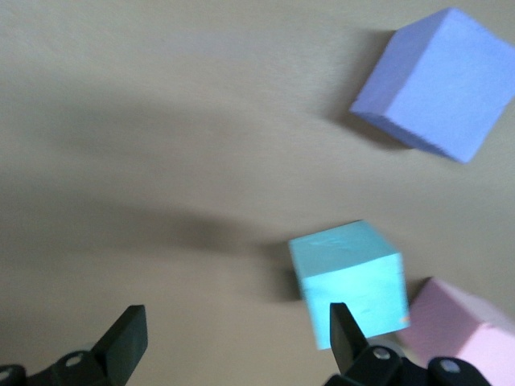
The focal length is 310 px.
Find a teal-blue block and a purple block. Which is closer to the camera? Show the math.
Teal-blue block: at (348, 264), depth ≈ 19.6 cm
Purple block: at (438, 88), depth ≈ 16.7 cm
Depths: 16.7 < 19.6
Closer: purple block
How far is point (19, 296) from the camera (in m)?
0.25
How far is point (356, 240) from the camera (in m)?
0.22
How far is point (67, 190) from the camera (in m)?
0.23
